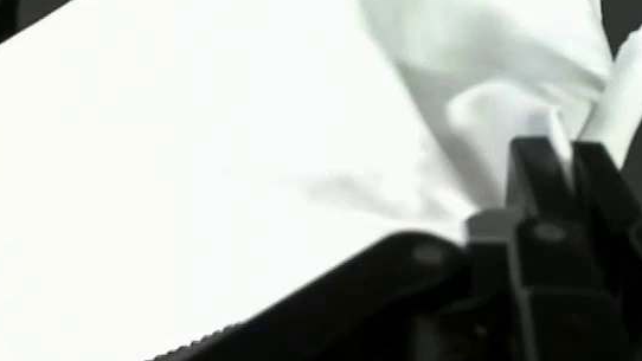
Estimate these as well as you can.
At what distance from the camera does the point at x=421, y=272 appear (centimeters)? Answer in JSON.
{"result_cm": 11.6}
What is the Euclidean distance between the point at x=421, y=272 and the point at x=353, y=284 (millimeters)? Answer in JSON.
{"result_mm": 9}
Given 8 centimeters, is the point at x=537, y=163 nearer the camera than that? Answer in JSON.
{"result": false}
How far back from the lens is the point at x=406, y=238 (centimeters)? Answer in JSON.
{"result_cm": 12.2}
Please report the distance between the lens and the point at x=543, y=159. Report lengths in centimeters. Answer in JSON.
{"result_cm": 15.3}
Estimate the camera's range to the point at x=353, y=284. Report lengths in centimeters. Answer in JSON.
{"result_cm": 11.4}
